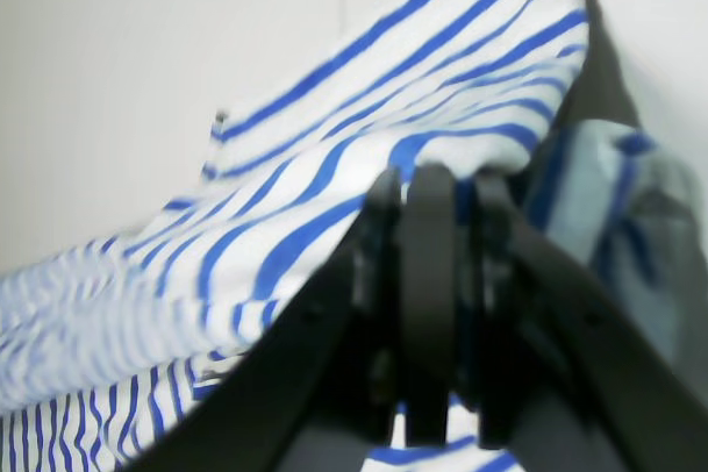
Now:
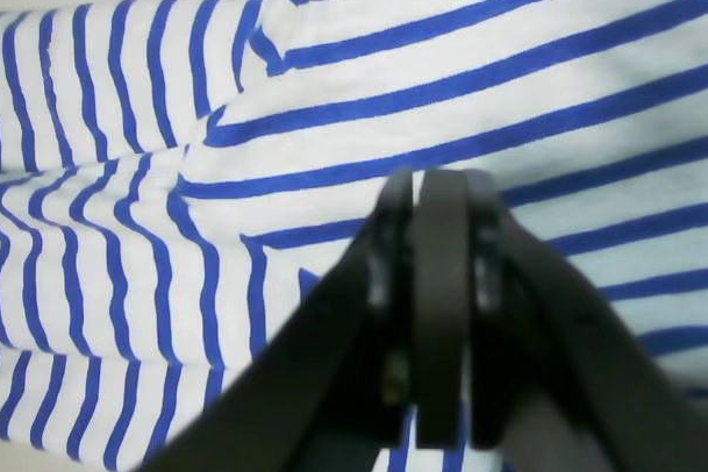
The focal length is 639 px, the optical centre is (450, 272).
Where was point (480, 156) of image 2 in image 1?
hidden
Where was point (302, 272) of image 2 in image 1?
hidden
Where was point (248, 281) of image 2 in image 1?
hidden
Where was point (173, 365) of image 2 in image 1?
out of view
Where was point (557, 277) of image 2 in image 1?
on the gripper
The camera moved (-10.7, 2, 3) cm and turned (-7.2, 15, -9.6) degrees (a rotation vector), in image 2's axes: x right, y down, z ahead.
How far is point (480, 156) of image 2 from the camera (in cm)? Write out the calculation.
Same point in image 1: hidden, so can't triangulate
Depth by eye ≈ 20.3 cm
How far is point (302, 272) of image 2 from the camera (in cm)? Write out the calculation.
Same point in image 1: hidden, so can't triangulate
Depth by eye ≈ 22.6 cm
